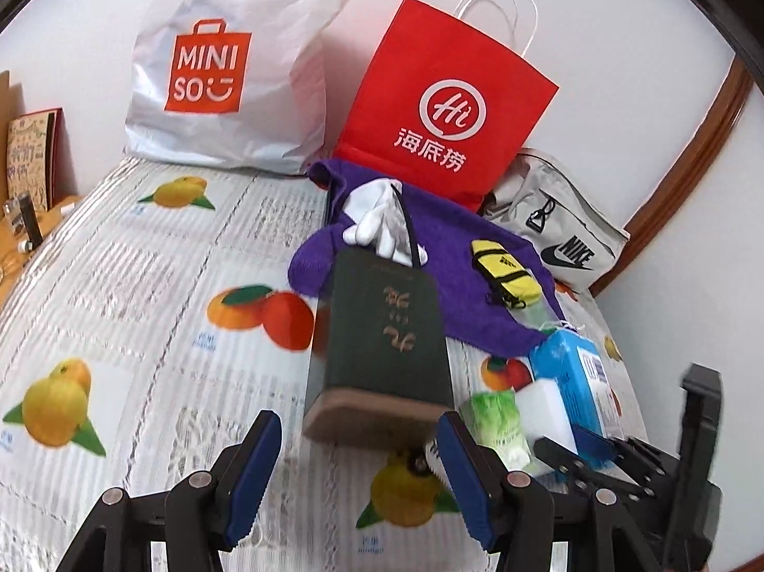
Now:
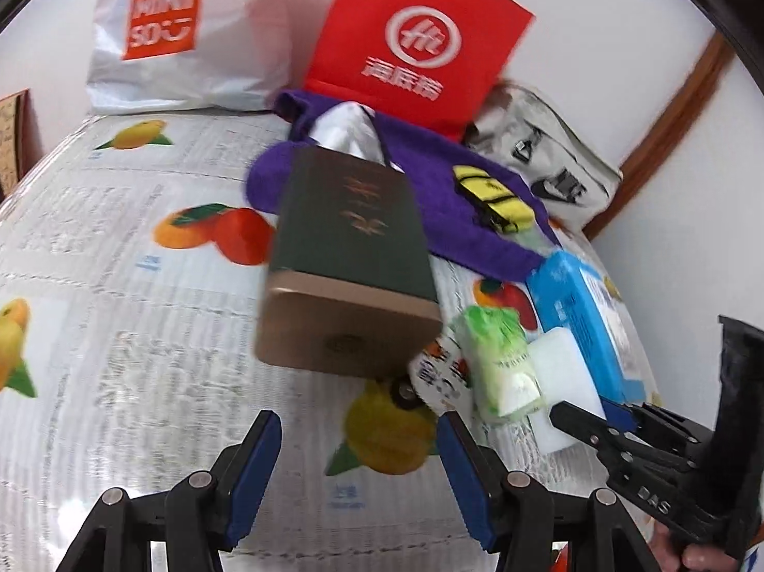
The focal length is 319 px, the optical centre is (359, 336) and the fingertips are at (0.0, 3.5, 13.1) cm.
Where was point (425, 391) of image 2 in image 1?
[435, 464]
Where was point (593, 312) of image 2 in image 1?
[584, 388]
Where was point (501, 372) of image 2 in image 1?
[497, 449]
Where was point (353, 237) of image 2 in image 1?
[389, 354]
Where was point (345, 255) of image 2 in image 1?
[384, 372]
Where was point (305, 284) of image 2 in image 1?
[350, 397]
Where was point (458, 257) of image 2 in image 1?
[470, 340]
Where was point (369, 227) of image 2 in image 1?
[401, 341]
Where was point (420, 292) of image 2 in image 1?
[440, 399]
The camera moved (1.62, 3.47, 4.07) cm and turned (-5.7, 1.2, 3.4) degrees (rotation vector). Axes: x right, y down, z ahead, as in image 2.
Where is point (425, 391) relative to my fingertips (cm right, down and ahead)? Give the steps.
Same point in image 1: (435, 464)
Lens distortion: too large to triangulate
Depth by eye ≈ 17.7 cm
Right of the camera ≈ 3.8 cm
Down from the camera ≈ 3.2 cm
Offset = (right, down, depth) - fingertips = (3.8, 3.2, 17.7) - (0.0, 3.5, 13.1) = (3.8, -0.3, 4.6) cm
Between the fingers? no
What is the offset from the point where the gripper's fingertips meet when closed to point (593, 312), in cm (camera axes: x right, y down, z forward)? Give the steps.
Same point in image 1: (584, 388)
Lens distortion: too large to triangulate
Depth by eye ≈ 22.0 cm
Right of the camera ≈ 20.1 cm
Down from the camera ≈ -2.1 cm
Offset = (right, down, depth) - fingertips = (20.1, -2.1, 22.0) - (0.0, 3.5, 13.1) = (20.1, -5.6, 8.9) cm
Between the fingers? no
